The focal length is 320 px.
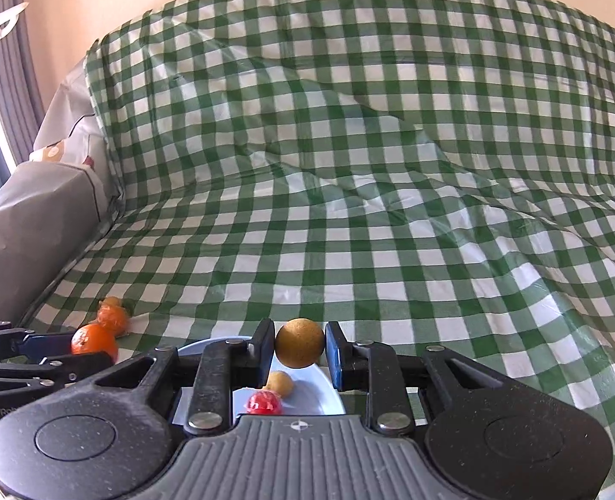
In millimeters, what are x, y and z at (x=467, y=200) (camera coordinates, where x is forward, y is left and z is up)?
(427, -235, 73)

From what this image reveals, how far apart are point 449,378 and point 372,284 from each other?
0.986 feet

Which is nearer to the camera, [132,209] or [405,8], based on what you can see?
[405,8]

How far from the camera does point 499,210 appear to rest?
1.321 ft

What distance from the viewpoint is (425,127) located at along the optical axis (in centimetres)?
52.5

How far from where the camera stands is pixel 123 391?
0.06m

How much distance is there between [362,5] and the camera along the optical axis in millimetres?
453

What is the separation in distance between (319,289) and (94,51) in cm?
71.1

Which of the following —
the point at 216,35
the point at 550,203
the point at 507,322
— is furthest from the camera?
the point at 216,35

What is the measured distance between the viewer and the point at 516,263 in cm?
34.8

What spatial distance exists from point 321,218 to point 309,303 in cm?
17.4

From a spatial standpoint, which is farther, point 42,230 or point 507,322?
point 42,230

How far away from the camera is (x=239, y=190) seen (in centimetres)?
54.7

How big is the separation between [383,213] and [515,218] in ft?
0.66

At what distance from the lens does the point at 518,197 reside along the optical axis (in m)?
0.45

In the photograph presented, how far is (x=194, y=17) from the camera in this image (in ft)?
1.57

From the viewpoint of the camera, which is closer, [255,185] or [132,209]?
[255,185]

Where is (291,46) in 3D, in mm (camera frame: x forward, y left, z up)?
(493, 27, 366)

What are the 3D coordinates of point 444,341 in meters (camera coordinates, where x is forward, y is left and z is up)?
(0.296, -0.141, -0.093)

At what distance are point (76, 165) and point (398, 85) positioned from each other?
1.996ft

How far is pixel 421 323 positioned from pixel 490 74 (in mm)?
501

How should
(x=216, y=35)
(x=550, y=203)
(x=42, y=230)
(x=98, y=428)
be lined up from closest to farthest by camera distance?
(x=98, y=428) < (x=42, y=230) < (x=550, y=203) < (x=216, y=35)

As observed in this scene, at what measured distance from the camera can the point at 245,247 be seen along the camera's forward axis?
44.9 cm
